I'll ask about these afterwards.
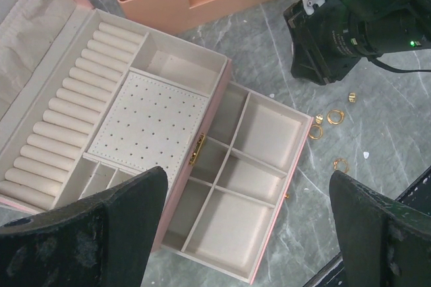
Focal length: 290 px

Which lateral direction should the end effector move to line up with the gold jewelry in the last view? right
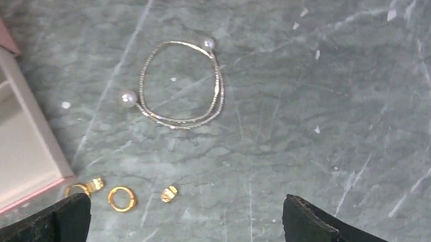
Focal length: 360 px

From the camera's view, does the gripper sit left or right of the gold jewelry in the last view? right
